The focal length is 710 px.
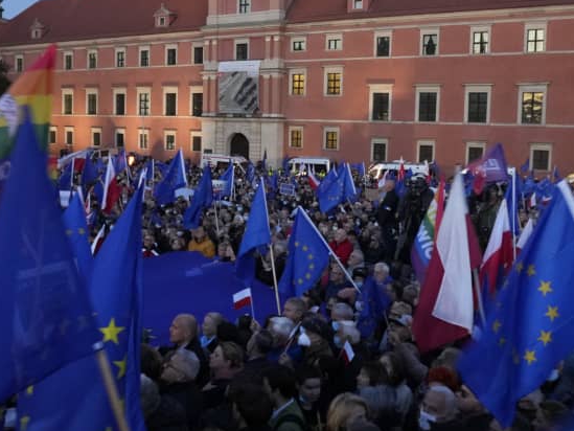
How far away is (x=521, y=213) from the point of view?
1620 centimetres

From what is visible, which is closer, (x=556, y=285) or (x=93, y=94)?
(x=556, y=285)

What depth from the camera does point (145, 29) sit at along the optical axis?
48050 mm

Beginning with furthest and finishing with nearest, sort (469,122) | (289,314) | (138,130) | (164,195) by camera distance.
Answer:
1. (138,130)
2. (469,122)
3. (164,195)
4. (289,314)

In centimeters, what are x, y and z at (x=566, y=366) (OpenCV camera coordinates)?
(214, 117, 574)

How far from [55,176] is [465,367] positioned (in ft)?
44.1

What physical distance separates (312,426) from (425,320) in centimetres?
173

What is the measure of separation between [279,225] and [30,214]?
1171 cm

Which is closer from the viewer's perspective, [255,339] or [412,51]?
[255,339]

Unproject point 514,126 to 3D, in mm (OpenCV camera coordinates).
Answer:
(11342, -4487, 37266)

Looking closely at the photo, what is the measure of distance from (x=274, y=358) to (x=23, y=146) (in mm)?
3358

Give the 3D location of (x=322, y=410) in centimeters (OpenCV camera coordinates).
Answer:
(24, 138, 505)

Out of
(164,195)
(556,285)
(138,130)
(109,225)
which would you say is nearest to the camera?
(556,285)

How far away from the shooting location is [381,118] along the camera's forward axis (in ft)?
132

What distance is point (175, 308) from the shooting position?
379 inches

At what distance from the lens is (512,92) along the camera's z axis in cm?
3725

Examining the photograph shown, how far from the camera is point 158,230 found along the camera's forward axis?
44.8 feet

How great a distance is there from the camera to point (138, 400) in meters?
3.21

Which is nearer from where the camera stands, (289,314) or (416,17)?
(289,314)

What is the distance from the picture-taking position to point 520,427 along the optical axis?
3986mm

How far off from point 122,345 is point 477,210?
1111 cm

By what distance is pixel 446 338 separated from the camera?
5.85 metres

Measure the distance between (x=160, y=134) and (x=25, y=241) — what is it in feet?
150
